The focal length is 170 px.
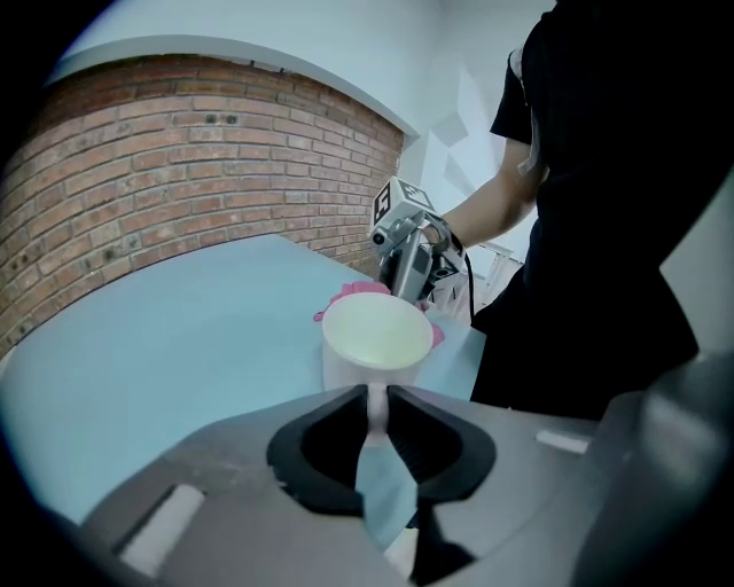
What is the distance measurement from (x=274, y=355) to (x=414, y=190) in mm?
283

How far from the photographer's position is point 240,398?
5.36 inches

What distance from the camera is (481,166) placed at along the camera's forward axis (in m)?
1.88

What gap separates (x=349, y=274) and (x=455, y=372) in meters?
0.30

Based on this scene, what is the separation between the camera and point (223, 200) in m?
0.44

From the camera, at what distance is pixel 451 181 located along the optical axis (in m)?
1.50

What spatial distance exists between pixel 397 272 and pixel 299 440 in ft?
0.57

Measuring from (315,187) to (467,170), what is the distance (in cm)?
202.6

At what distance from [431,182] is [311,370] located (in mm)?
1373

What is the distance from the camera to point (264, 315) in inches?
9.58

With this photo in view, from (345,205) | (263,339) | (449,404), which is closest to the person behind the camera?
(449,404)

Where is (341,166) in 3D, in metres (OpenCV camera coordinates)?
(-0.150, -0.651, 0.727)

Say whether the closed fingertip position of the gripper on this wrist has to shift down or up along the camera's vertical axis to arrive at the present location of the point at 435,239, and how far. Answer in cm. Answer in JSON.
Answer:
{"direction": "up", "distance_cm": 13.1}

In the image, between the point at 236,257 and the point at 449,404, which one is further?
the point at 236,257

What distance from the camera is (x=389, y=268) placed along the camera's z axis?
0.24m

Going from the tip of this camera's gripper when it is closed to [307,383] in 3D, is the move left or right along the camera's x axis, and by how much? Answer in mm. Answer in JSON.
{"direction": "left", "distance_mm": 76}

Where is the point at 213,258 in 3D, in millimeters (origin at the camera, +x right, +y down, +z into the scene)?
(-451, -115, 389)

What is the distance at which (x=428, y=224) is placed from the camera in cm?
19.9

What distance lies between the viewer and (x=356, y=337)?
11.7cm

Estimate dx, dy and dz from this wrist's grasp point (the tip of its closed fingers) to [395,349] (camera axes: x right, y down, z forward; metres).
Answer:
(0.008, -0.019, 0.005)

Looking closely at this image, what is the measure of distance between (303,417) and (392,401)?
0.179 feet

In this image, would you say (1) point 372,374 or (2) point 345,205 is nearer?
(1) point 372,374

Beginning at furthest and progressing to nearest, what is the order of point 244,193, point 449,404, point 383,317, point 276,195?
point 276,195 → point 244,193 → point 383,317 → point 449,404

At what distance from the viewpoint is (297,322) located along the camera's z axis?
0.24 metres

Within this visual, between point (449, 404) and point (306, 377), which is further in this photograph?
point (306, 377)

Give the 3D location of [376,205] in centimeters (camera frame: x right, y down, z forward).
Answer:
(0.8, -14.3, 24.8)

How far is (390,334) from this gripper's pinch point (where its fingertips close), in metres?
0.03
